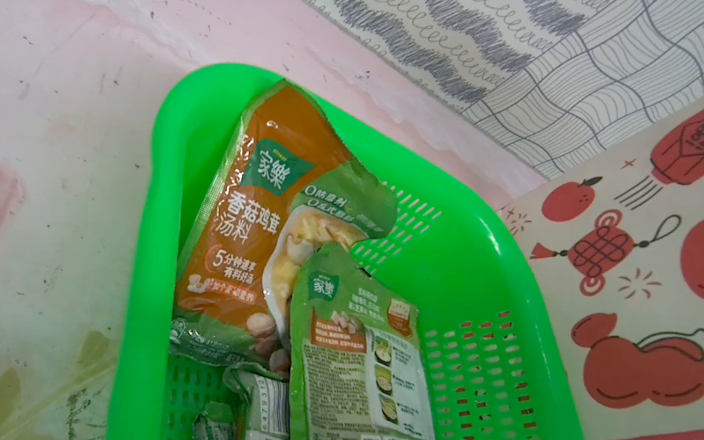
The z-distance from the camera to pixel (629, 377) is 12.0 inches.
The camera is separated from pixel (44, 312) by 7.6 inches.
The distance from the camera to pixel (492, 63) is 24.9 inches.
